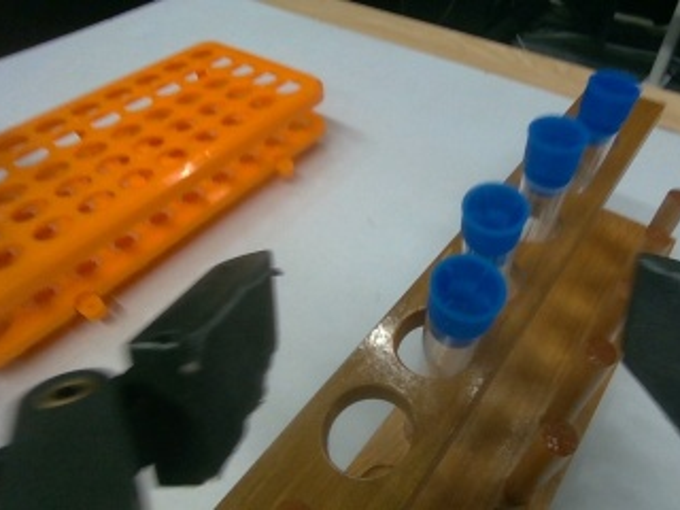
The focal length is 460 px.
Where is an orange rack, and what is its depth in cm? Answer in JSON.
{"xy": [94, 183], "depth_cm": 23.8}
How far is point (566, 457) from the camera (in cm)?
12.3
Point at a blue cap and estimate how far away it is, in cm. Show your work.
Location: (468, 285)
Edge pixels: (434, 325), (493, 266)
Size in the image = sqrt((493 - 434)**2 + (325 - 266)**2) = 83 px
Physical size ~ 1.8 cm
Distance from the camera = focal length * physical size / size in the image = 460 * 1.8 / 83 = 10.0 cm
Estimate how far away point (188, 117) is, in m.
0.279
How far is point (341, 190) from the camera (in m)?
0.305
